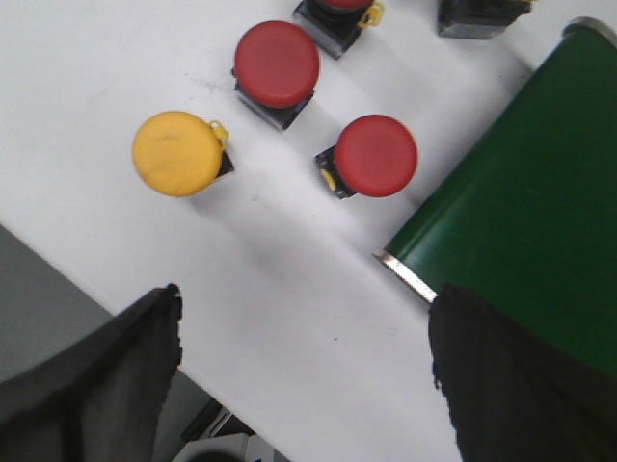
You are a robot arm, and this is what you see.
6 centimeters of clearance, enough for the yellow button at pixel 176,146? yes
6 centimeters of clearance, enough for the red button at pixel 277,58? yes
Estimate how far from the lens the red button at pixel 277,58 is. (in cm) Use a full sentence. The estimated depth of the red button at pixel 277,58 from the camera is 21.1 centimeters.
